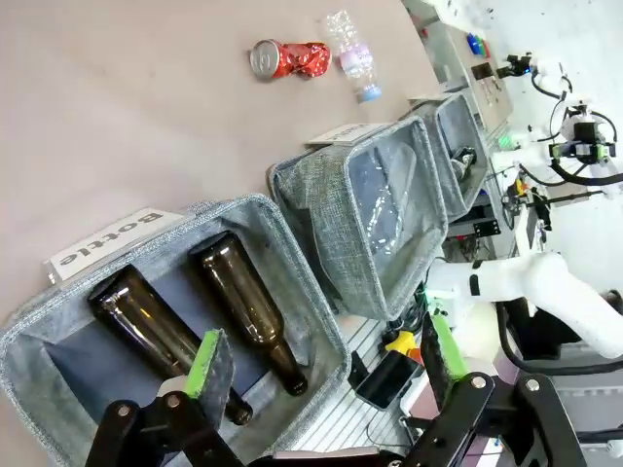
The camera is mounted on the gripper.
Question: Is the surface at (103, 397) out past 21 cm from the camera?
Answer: yes

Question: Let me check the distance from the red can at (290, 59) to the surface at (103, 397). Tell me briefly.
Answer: Estimated: 44.0 cm.

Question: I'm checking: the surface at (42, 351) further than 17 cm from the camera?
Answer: yes

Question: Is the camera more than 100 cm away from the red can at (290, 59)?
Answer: no

